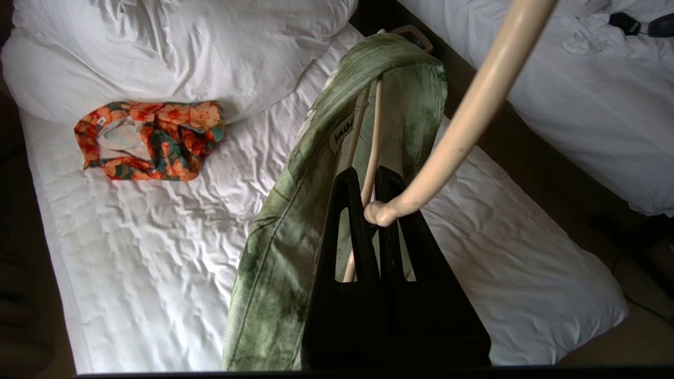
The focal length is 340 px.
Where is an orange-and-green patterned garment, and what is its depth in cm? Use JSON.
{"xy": [150, 139], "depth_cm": 94.4}
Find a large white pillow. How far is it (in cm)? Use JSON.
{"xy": [174, 47], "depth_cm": 94.5}
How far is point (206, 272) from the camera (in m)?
0.866
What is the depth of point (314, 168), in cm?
16.3
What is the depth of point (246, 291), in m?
0.151
